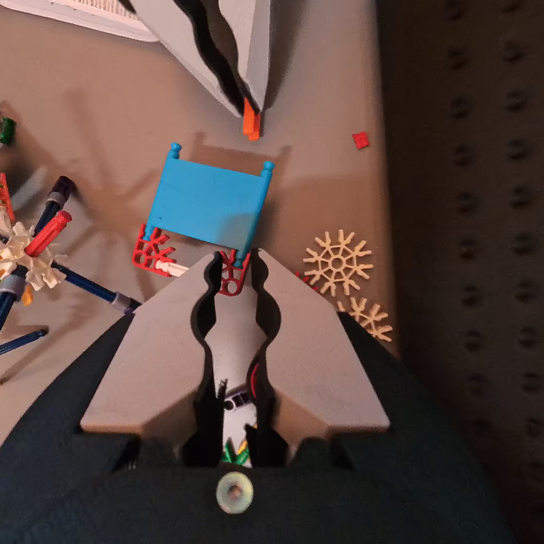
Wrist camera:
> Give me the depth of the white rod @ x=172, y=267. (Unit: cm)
Somewhere near 15.4 centimetres.
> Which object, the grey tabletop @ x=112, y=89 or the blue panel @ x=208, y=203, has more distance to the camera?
That's the grey tabletop.
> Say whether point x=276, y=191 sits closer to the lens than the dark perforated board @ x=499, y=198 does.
No
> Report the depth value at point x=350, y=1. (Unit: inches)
7.0 inches from the camera.
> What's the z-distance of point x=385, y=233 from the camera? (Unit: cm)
18.0 centimetres or so.
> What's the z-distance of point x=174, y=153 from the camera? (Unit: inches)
Maybe 6.2 inches.
